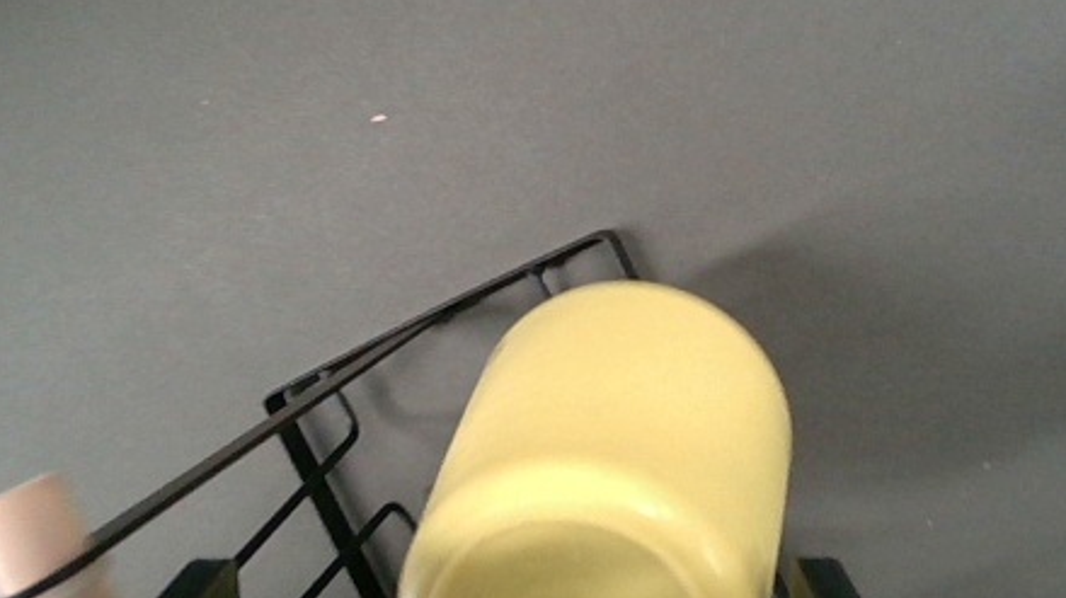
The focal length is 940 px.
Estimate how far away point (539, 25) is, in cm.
28.4
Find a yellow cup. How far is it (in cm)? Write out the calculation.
Pixel: (587, 575)
Edges: (426, 506), (774, 569)
Span in the image = √((774 - 426)² + (569 - 506)²) = 354 px
Real span ≈ 5.7 cm
Depth = focal length × real span / span in the image = 940 × 5.7 / 354 = 15.1 cm
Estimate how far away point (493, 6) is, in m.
0.29
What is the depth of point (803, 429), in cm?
28.6
